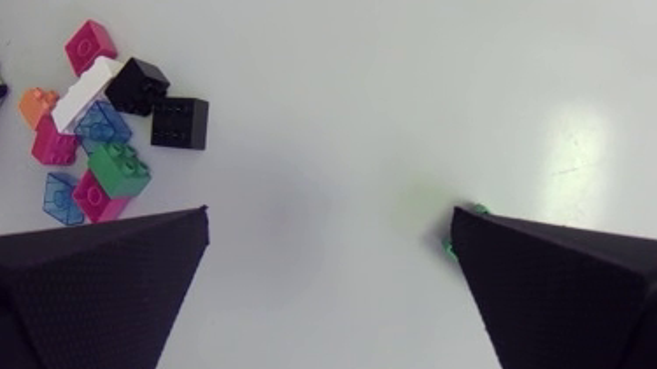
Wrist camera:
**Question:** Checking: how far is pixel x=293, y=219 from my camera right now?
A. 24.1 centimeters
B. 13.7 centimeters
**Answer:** A.

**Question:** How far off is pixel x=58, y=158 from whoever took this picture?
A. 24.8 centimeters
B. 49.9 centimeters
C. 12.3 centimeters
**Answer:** A.

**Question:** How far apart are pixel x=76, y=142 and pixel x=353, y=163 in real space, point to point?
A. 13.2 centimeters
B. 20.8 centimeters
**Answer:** B.

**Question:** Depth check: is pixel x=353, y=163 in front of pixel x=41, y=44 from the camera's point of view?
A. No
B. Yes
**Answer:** B.

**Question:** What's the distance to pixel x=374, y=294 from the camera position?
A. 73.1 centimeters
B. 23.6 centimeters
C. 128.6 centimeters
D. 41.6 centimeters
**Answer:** B.

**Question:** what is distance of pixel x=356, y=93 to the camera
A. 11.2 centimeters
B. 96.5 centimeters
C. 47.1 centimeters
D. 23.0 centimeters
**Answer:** D.

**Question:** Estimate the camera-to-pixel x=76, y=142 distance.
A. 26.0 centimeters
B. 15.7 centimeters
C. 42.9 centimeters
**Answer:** A.

